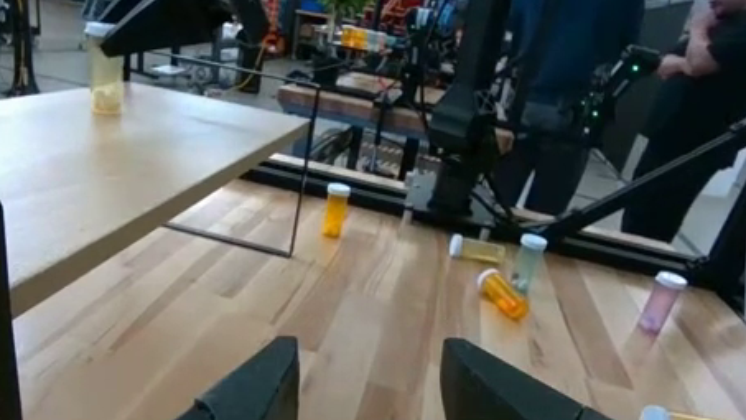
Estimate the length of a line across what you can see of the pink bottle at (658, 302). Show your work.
Actual span ≈ 6.4 cm
Endpoints: (644, 328), (675, 274)
Apparent span = sqrt((675 - 644)^2 + (328 - 274)^2) = 62 px
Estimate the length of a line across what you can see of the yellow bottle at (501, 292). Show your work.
Actual span ≈ 6.4 cm
Endpoints: (482, 273), (524, 315)
Apparent span = sqrt((524 - 482)^2 + (315 - 273)^2) = 59 px
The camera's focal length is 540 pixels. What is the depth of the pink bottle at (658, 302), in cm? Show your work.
Distance from the camera = focal length * actual span / apparent span = 540 * 6.4 / 62 = 55.7 cm
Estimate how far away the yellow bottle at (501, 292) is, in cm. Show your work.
Distance from the camera = focal length * actual span / apparent span = 540 * 6.4 / 59 = 58.6 cm
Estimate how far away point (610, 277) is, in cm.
67.1
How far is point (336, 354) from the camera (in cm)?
42.1
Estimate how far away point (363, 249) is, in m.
0.620
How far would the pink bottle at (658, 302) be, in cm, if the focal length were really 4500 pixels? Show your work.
Distance from the camera = focal length * actual span / apparent span = 4500 * 6.4 / 62 = 464.5 cm
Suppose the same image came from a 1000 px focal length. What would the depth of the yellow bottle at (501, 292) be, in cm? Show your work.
Distance from the camera = focal length * actual span / apparent span = 1000 * 6.4 / 59 = 108.5 cm
